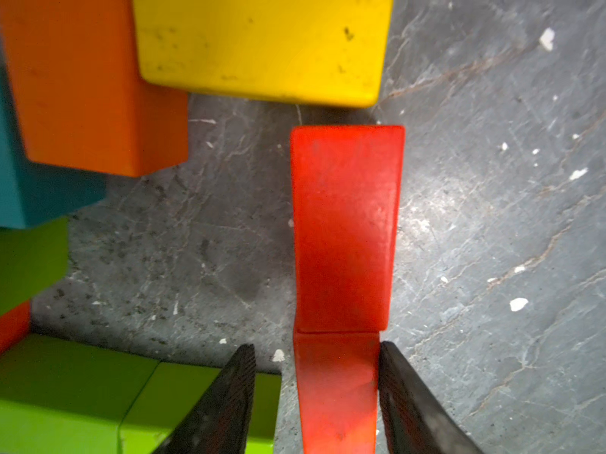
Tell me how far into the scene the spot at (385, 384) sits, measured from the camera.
It's 8.1 centimetres away.
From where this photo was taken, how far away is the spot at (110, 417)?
About 10.5 centimetres from the camera.
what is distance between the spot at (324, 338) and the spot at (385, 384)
2.3 centimetres or so.
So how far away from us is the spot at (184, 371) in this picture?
About 12.6 centimetres.
